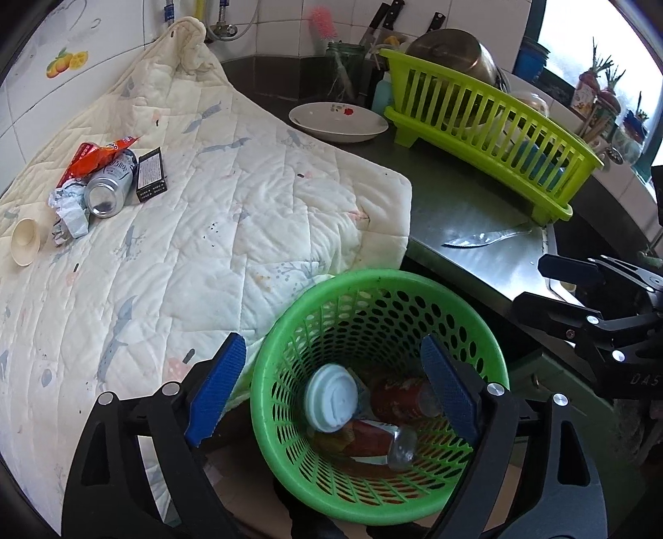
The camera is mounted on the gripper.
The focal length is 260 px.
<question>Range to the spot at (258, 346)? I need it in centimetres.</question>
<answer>Estimated at 21.8 centimetres.</answer>
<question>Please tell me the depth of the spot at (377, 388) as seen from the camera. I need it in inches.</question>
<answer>About 14.4 inches.</answer>
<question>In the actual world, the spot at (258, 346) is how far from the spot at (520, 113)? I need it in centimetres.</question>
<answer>roughly 46.0 centimetres</answer>
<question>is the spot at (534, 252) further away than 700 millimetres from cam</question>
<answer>no</answer>
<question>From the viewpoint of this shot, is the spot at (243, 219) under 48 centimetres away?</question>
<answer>yes</answer>
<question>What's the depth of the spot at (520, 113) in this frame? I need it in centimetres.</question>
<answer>About 25.1 centimetres.</answer>
